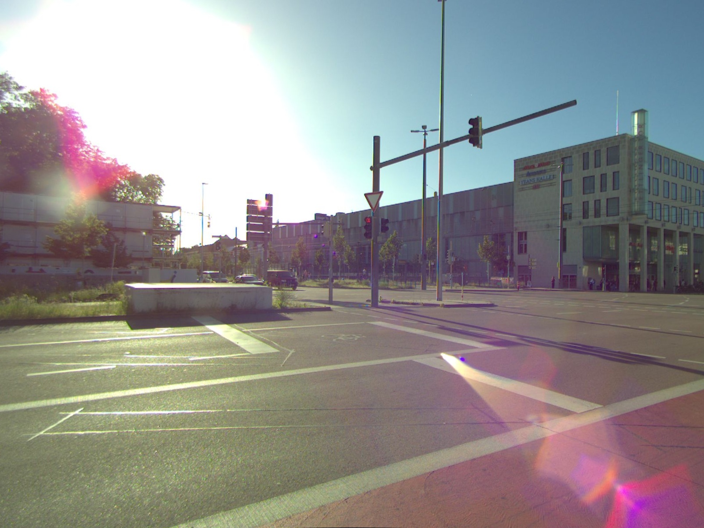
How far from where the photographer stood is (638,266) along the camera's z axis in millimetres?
62636

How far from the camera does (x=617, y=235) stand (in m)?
60.3

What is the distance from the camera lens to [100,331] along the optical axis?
881cm

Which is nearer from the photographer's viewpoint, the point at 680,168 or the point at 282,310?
the point at 282,310

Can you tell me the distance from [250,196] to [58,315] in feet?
75.9

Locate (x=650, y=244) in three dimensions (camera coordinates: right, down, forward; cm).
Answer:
(4445, -270, 6435)

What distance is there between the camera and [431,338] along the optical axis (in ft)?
28.8

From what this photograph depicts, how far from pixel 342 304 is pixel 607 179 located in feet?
199

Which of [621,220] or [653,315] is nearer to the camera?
[653,315]

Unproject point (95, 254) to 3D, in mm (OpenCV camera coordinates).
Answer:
(-25577, -909, 43258)

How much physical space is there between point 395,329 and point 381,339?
1156 millimetres

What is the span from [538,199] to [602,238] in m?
11.4

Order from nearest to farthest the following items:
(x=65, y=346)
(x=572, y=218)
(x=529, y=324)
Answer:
(x=65, y=346) < (x=529, y=324) < (x=572, y=218)

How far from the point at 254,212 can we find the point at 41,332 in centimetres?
2494

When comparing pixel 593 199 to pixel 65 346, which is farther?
pixel 593 199

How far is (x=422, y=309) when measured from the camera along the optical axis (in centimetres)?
1458

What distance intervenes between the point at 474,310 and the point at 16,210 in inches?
1720

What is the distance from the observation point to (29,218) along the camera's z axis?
40.5 m

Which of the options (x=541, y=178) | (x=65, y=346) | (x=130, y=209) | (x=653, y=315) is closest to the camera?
(x=65, y=346)

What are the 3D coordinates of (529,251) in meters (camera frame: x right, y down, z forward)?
(29.24, -1.95, 71.03)

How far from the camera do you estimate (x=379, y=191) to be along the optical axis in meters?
16.2

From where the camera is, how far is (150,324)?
995cm

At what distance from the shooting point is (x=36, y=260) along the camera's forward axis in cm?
4074
